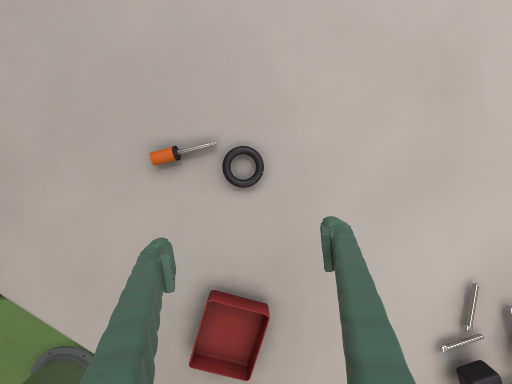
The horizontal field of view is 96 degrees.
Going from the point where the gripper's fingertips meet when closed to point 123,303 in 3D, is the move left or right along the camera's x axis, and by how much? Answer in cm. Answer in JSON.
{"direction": "left", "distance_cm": 6.3}

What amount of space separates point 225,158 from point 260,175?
64 millimetres

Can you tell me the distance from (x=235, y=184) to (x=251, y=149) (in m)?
0.06

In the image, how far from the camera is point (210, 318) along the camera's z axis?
418 mm

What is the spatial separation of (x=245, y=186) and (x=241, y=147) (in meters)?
0.06

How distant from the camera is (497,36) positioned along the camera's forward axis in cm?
38.0

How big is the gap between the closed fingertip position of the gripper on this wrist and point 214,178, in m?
0.19

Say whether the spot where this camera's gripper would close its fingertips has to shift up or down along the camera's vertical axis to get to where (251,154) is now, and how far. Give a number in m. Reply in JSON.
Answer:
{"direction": "up", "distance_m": 0.115}

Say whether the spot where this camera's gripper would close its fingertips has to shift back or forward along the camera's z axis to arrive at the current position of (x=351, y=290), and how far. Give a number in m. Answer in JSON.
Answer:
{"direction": "back", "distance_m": 0.117}

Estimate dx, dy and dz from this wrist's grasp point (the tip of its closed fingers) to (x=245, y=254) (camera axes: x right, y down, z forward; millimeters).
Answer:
(-11, 57, 182)

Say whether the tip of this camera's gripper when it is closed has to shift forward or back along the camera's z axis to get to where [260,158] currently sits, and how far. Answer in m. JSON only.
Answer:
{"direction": "forward", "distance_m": 0.151}

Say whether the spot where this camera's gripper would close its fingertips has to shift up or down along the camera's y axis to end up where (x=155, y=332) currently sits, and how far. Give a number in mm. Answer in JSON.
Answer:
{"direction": "down", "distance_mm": 21}

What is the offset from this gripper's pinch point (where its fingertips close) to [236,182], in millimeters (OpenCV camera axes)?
(-24, -69, 153)

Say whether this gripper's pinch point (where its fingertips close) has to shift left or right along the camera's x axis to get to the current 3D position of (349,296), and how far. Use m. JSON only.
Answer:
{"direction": "right", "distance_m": 0.050}

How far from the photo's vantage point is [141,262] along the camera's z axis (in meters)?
0.18

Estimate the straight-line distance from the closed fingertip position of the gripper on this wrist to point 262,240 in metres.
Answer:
0.18

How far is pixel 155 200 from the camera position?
0.39m

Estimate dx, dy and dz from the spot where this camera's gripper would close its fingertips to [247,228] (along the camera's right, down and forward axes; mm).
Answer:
(-7, 10, 177)

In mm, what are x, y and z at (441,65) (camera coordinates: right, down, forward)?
(307, -209, 382)

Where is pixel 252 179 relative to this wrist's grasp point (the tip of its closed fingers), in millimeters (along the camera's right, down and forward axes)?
(2, -74, 154)
